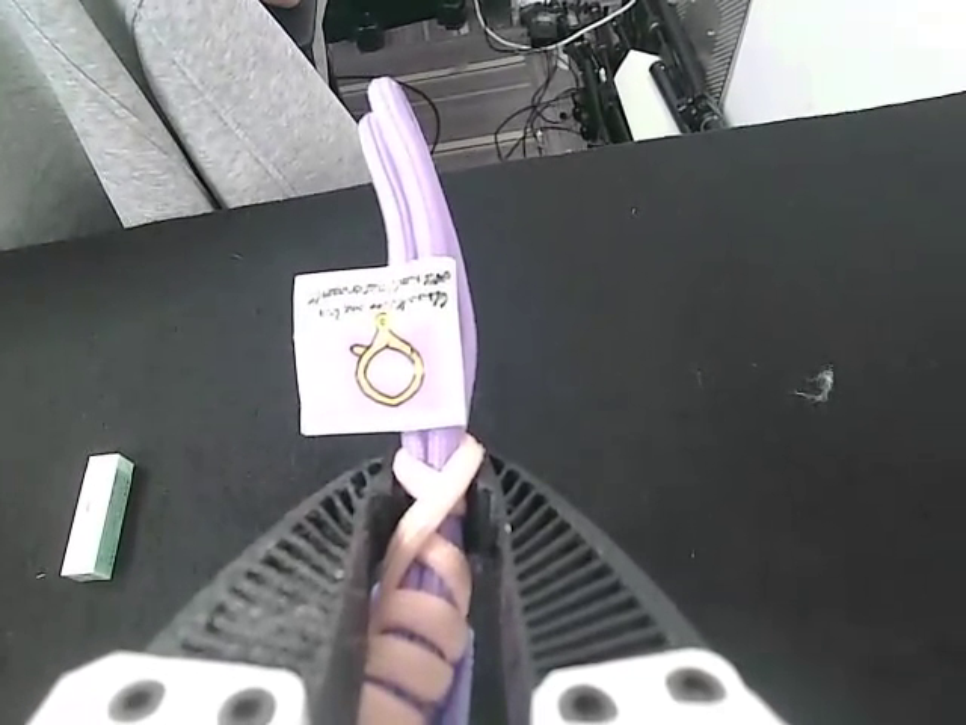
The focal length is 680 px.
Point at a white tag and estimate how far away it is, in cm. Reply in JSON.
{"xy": [378, 331], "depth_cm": 13.1}
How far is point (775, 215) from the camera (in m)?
0.375
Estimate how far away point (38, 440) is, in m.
0.378
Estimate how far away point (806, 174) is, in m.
0.383
